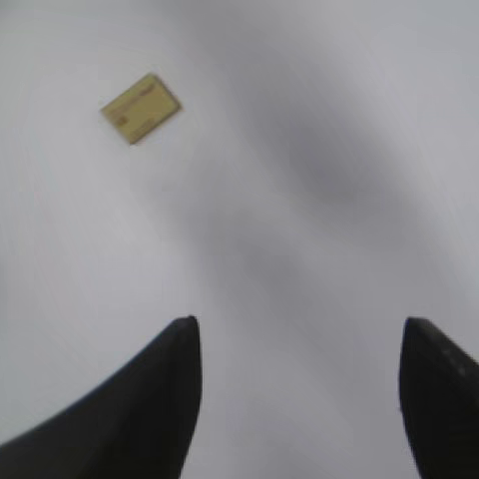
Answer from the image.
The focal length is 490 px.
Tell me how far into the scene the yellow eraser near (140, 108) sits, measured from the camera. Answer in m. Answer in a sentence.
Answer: The distance between the lens and the yellow eraser near (140, 108) is 0.246 m.
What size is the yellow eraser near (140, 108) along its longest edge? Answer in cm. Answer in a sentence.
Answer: End to end, the yellow eraser near (140, 108) spans about 3.2 cm.
